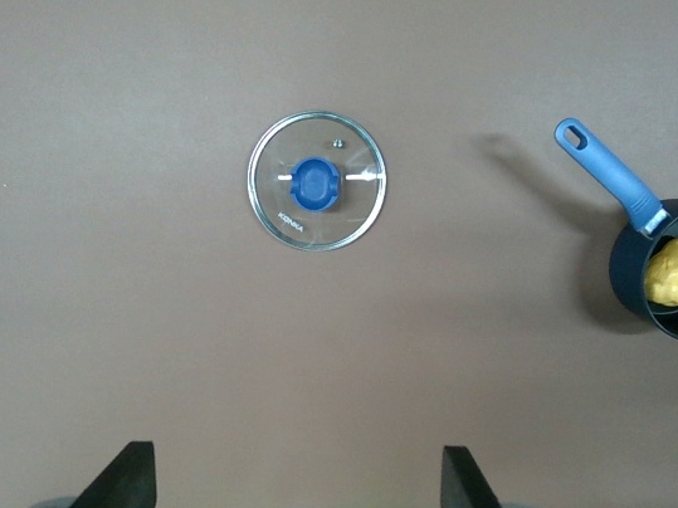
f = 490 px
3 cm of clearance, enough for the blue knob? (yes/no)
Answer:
no
